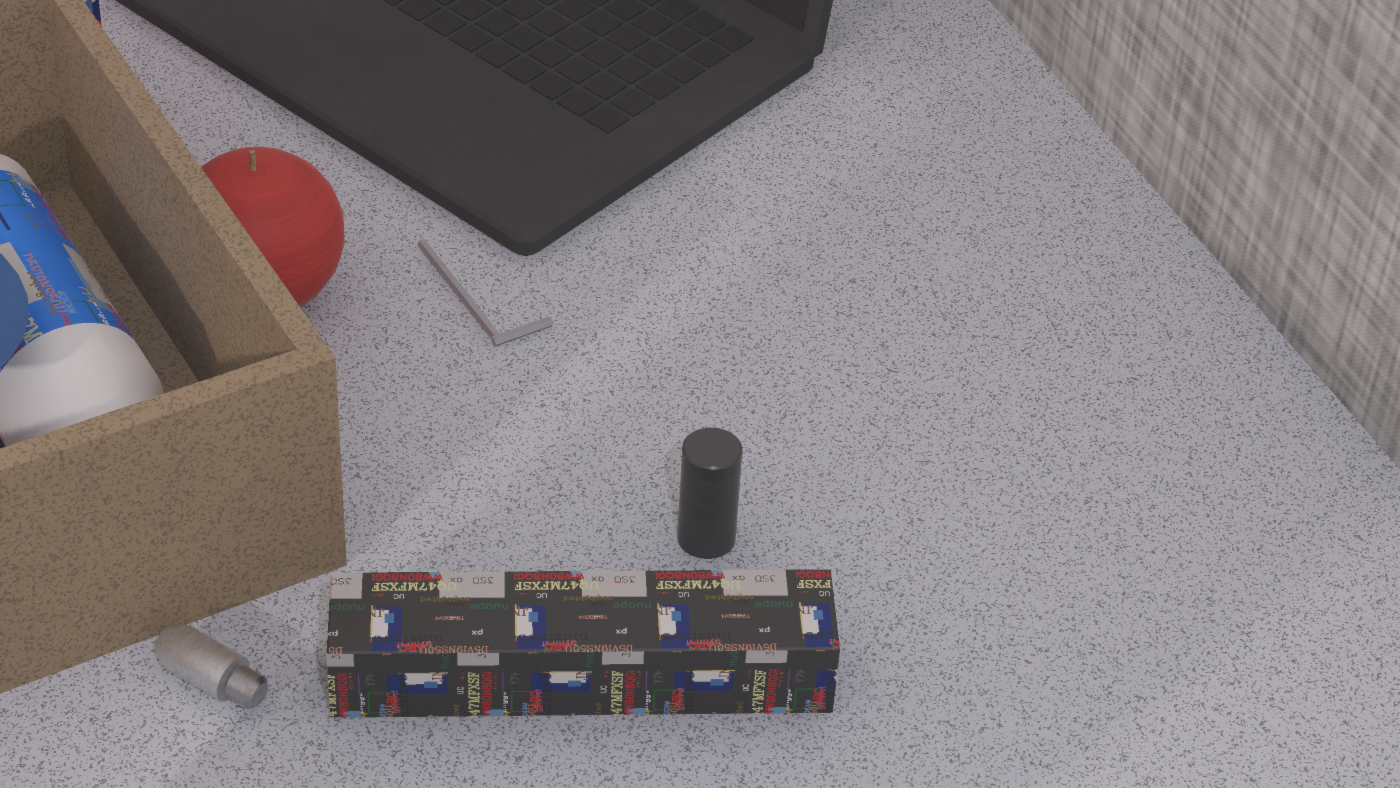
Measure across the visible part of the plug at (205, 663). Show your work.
Real size ≈ 5.2 cm
Endpoints: (158, 636), (264, 697)
Apparent size = √((264 - 158)² + (697 - 636)²) = 122 px
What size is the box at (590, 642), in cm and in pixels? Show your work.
Real size ≈ 20.3 cm
Endpoints: (327, 645), (838, 641)
Apparent size = √((838 - 327)² + (645 - 641)²) = 511 px
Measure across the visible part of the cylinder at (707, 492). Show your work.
Real size ≈ 2.4 cm
Endpoints: (680, 491), (738, 495)
Apparent size = √((738 - 680)² + (495 - 491)²) = 58 px
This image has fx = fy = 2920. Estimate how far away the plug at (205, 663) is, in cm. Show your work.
Depth = focal length · real size / apparent size = 2920 · 5.2 / 122 = 124.5 cm
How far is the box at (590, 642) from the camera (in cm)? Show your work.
Depth = focal length · real size / apparent size = 2920 · 20.3 / 511 = 116.0 cm
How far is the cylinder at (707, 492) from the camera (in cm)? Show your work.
Depth = focal length · real size / apparent size = 2920 · 2.4 / 58 = 120.8 cm
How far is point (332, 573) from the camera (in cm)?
118.6
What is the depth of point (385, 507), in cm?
127.0
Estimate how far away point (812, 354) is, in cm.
135.5
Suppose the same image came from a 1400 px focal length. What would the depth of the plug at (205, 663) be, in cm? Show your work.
Depth = focal length · real size / apparent size = 1400 · 5.2 / 122 = 59.7 cm
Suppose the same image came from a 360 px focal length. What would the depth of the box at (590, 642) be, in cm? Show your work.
Depth = focal length · real size / apparent size = 360 · 20.3 / 511 = 14.3 cm
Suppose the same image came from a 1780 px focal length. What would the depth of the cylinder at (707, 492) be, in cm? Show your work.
Depth = focal length · real size / apparent size = 1780 · 2.4 / 58 = 73.7 cm
